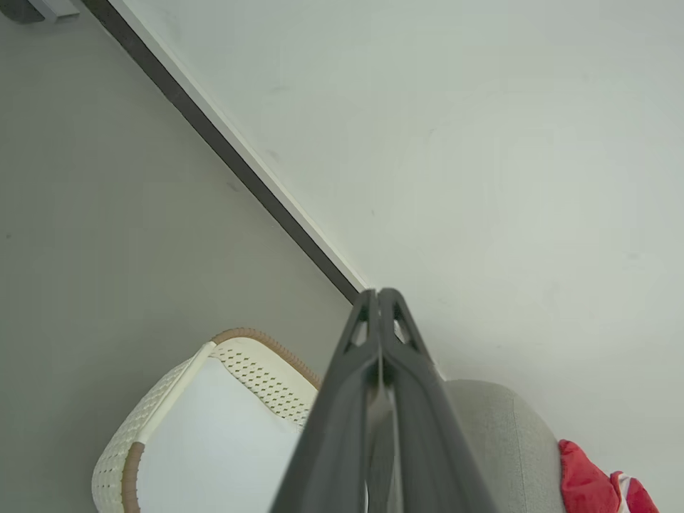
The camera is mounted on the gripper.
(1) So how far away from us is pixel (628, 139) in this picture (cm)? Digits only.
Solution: 52.0
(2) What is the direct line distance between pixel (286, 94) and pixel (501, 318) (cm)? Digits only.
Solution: 66.7
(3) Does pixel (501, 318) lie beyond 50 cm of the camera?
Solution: Yep
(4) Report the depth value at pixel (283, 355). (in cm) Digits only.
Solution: 46.4
